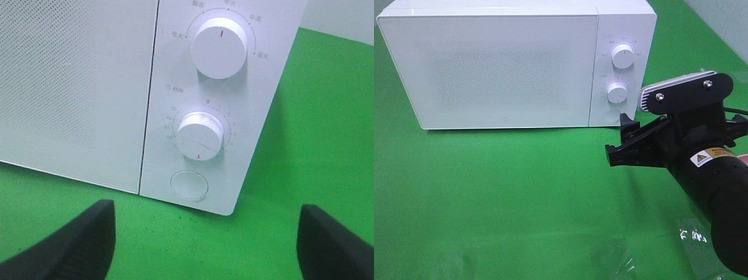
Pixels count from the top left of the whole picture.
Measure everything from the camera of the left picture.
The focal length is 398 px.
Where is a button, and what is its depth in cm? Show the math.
Position in the image: (189, 185)
Opposite edges: (171, 180), (208, 190)
Size in pixels = √((208 - 171)² + (190 - 180)²) = 38 px
Real size ≈ 3.1 cm
Distance = focal length · real size / size in pixels = 398 · 3.1 / 38 = 32.5 cm
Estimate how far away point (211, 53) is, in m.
0.237
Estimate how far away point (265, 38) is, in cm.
24.0
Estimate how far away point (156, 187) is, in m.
0.326
